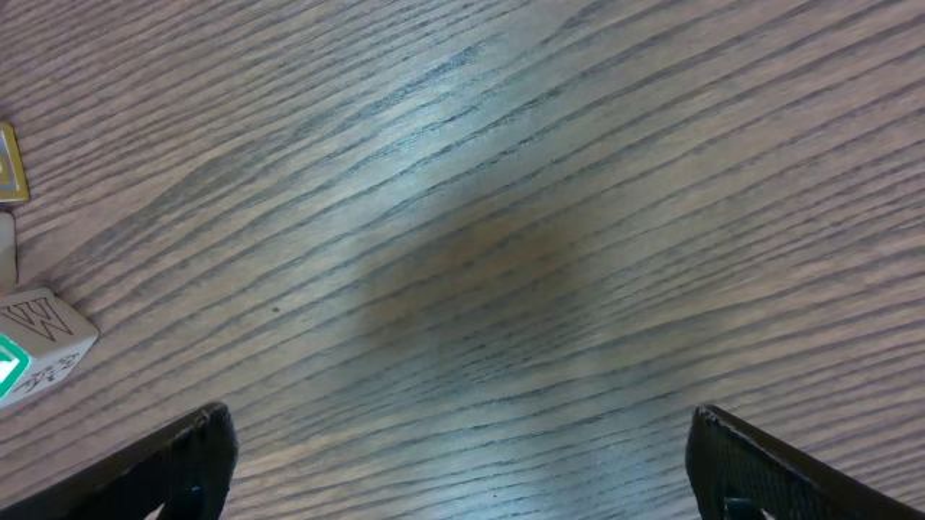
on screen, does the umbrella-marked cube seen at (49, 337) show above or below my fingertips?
Above.
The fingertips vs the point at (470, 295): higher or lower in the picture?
Lower.
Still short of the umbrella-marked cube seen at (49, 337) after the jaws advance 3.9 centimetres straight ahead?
Yes.
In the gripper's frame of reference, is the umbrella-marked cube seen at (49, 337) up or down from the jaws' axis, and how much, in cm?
down: 3.0
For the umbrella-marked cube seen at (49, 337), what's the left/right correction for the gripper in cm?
left: 15.6
